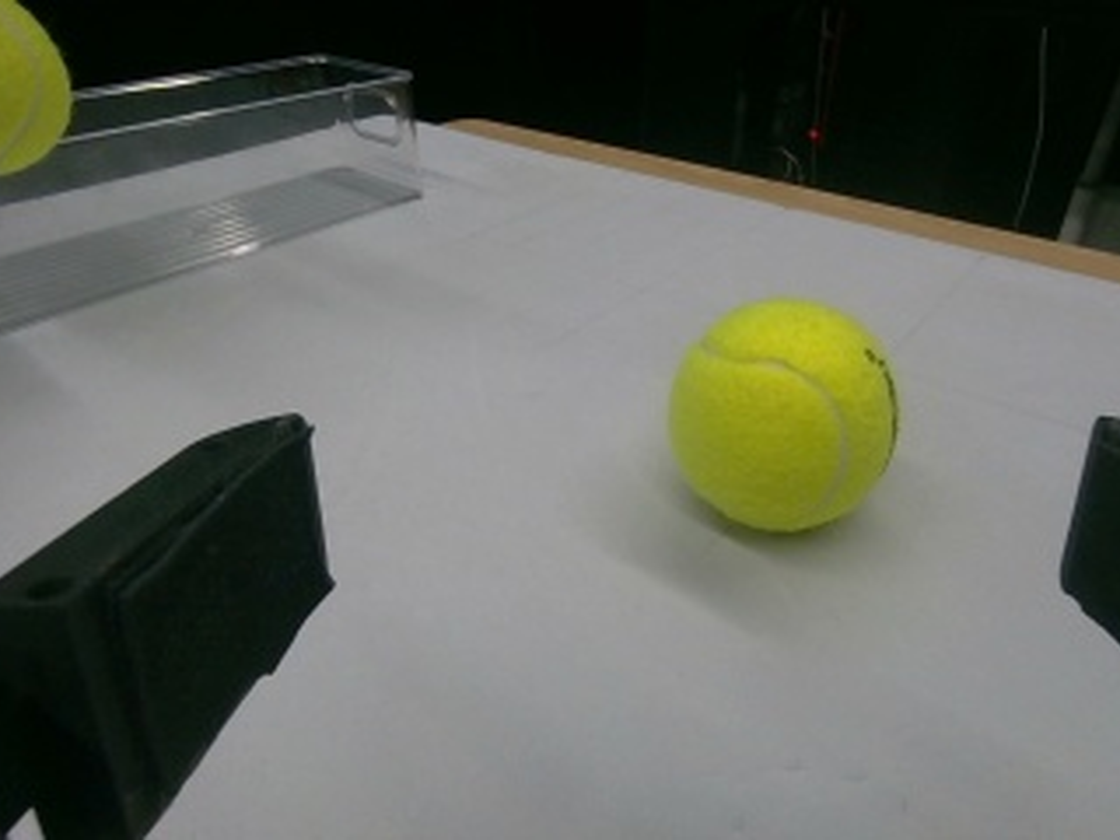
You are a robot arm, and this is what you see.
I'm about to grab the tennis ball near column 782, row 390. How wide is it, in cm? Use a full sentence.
Edge to edge, the tennis ball near column 782, row 390 spans 6.0 cm.
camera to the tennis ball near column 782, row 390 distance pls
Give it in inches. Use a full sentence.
Looking through the camera, the tennis ball near column 782, row 390 is about 7.5 in away.
